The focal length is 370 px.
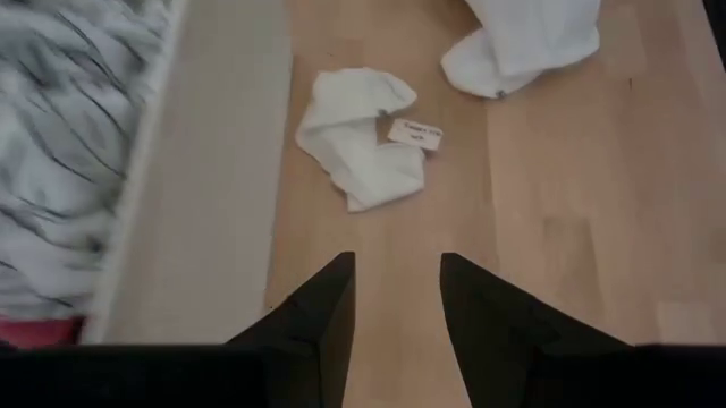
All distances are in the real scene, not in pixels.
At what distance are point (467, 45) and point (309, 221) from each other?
257 mm

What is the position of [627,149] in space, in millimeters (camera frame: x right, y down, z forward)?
(258, -57, 357)

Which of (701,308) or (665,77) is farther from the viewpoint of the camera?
(665,77)

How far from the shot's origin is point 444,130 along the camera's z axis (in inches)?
14.82

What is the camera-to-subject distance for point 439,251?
337mm

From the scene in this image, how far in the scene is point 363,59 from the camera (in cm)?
41.1

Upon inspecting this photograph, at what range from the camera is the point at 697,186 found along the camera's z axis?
0.341 m

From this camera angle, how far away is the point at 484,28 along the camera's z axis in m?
0.394

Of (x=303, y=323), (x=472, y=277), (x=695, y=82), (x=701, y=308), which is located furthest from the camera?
(x=695, y=82)

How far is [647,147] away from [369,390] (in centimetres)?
34.9

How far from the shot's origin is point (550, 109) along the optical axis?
1.235ft

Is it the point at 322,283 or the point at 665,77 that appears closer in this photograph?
the point at 322,283

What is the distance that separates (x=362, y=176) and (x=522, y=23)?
0.730ft

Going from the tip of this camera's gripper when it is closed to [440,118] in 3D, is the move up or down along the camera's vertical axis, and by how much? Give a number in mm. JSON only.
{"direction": "up", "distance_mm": 111}

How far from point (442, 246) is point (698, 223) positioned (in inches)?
9.14

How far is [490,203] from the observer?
0.349 meters

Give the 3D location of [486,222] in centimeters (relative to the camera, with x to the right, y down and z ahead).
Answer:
(11.3, 1.5, 34.3)

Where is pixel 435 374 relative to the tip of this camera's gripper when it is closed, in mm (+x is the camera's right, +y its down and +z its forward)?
(48, 121, 195)

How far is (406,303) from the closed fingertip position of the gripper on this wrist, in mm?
226

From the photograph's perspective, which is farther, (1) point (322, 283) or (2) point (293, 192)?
(2) point (293, 192)

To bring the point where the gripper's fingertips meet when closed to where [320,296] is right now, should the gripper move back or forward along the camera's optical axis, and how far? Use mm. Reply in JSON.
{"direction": "back", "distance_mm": 33}

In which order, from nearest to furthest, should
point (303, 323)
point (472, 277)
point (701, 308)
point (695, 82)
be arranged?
1. point (303, 323)
2. point (472, 277)
3. point (701, 308)
4. point (695, 82)

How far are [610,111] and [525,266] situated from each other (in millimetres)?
190

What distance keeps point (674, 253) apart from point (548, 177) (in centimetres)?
12.4

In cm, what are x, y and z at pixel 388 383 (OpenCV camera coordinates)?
(1.9, 14.7, 30.5)

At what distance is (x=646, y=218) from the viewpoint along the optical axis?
335 mm

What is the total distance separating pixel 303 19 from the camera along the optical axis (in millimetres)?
435
